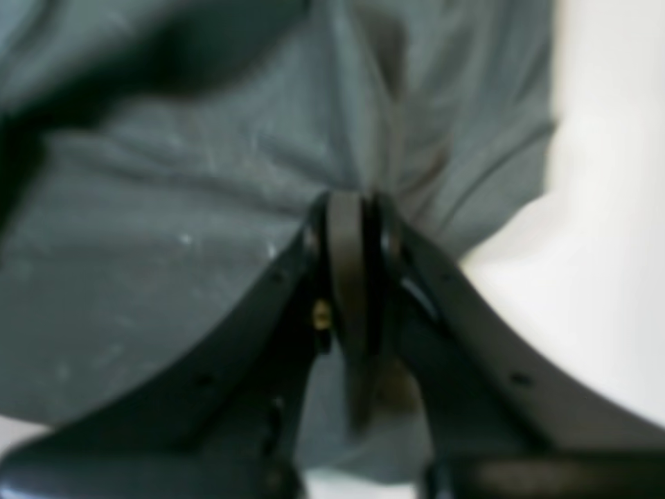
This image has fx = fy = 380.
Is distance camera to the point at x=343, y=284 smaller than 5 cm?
No
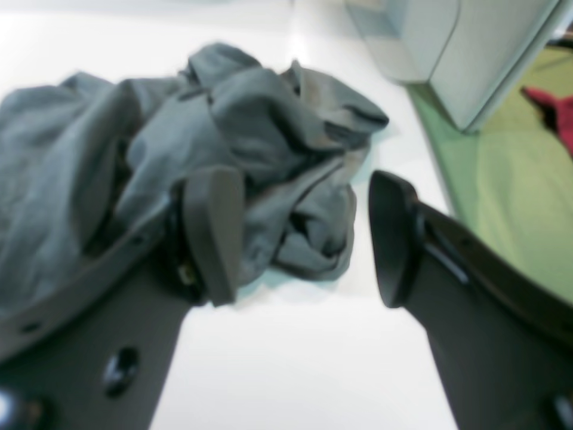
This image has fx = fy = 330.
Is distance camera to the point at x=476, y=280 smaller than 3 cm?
No
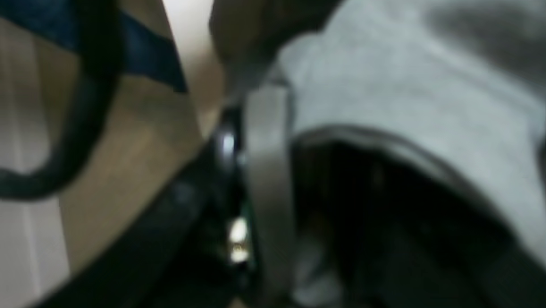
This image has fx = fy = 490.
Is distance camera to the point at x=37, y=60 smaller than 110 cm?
No
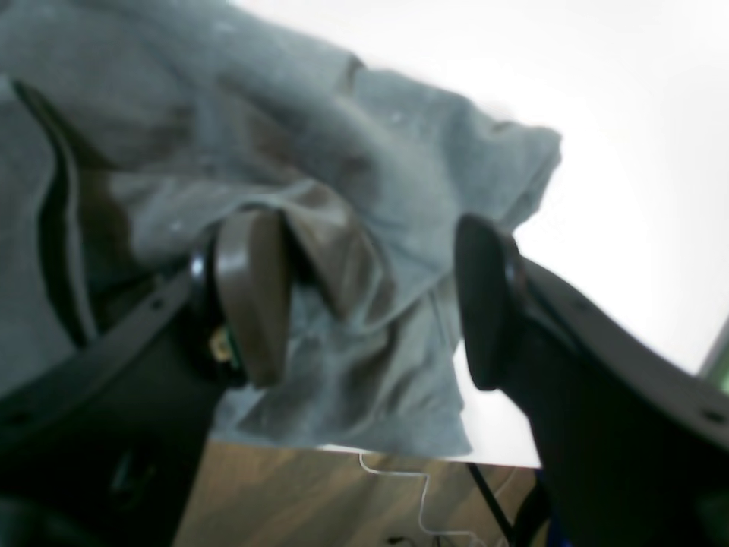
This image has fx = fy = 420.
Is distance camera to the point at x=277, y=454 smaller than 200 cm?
Yes
